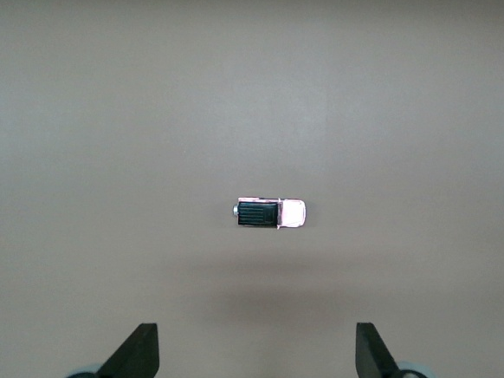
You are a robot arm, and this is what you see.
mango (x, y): Not in this picture
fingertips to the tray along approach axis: Not found
